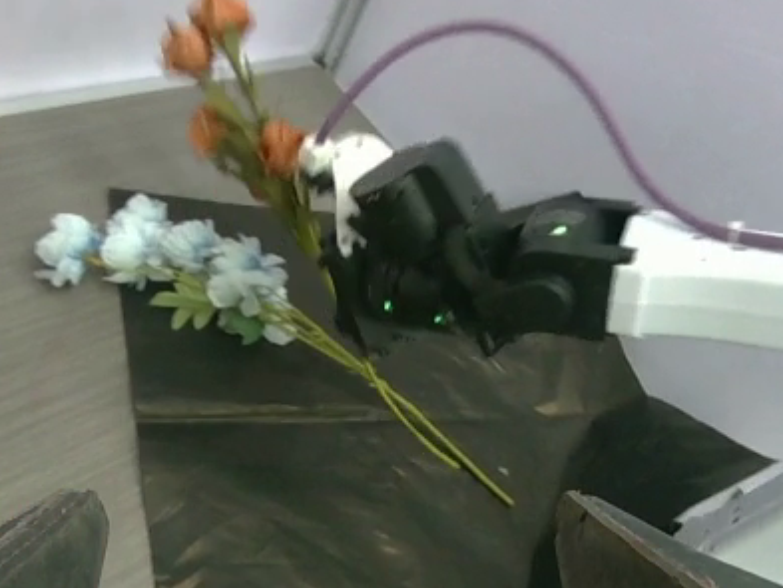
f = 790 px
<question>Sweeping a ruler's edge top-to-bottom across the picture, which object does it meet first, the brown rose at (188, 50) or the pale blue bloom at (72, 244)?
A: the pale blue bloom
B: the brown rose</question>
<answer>B</answer>
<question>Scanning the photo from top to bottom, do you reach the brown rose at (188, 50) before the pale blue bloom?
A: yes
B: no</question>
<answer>A</answer>
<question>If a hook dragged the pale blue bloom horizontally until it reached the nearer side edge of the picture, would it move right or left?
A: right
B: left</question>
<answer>B</answer>
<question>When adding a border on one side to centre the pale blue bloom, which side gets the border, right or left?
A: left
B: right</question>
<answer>A</answer>
